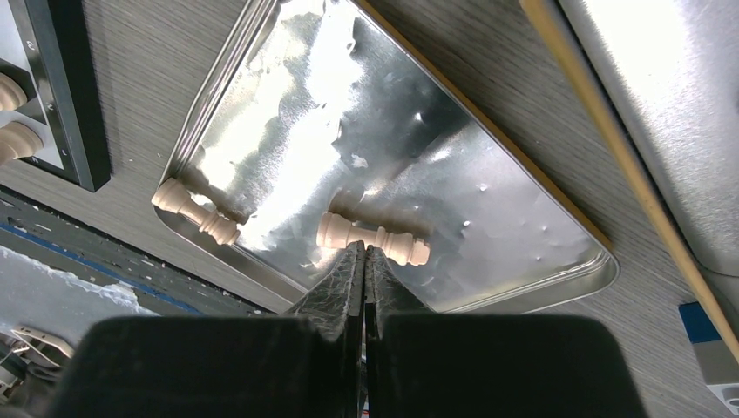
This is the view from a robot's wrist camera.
is the shiny silver tray @ column 332, row 128 more right than the gripper fingers
no
Give the along-axis distance from the fingertip plane to the shiny silver tray @ column 332, row 128. In cm, please.
4.4 cm
